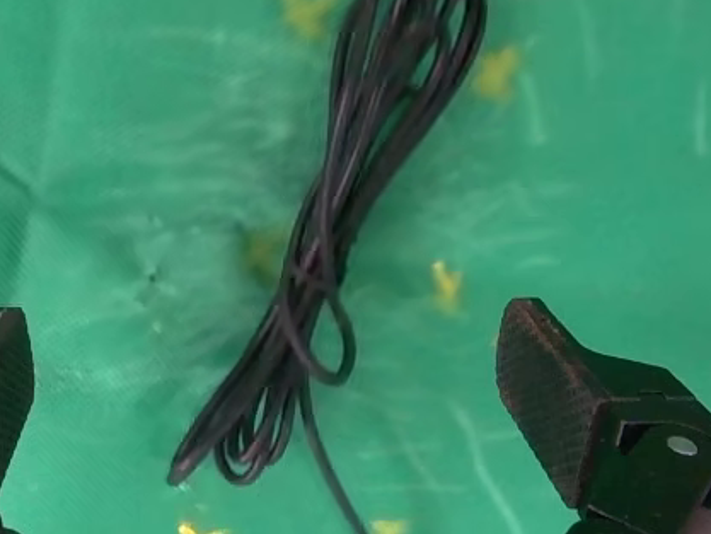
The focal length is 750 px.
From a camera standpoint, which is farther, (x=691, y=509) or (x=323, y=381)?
(x=323, y=381)

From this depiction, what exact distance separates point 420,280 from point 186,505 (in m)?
0.09

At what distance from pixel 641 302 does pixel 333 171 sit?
0.378 feet

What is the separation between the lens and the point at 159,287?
172 mm

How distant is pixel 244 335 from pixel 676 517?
0.369ft

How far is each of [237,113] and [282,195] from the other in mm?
23

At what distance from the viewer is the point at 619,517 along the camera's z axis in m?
0.09

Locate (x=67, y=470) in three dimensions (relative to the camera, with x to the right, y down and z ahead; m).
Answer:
(-0.070, 0.050, 0.172)

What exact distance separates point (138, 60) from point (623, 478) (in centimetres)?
12.2

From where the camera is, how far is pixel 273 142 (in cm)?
17.6

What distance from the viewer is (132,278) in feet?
0.55

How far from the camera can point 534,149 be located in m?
0.21

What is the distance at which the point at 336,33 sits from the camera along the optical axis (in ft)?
0.58

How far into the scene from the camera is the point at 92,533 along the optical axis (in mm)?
179

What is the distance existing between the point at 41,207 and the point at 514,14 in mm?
125

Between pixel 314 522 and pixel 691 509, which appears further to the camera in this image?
pixel 314 522

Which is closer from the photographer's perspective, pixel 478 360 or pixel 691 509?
pixel 691 509

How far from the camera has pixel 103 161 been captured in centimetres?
15.9

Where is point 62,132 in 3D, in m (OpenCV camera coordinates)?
(-0.064, -0.029, 0.154)

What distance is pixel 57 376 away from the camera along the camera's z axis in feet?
0.54

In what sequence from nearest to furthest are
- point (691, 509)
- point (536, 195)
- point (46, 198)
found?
point (691, 509)
point (46, 198)
point (536, 195)

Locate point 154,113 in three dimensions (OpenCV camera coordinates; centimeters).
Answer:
(-4.5, -3.4, 16.2)

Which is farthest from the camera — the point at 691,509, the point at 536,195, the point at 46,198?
the point at 536,195
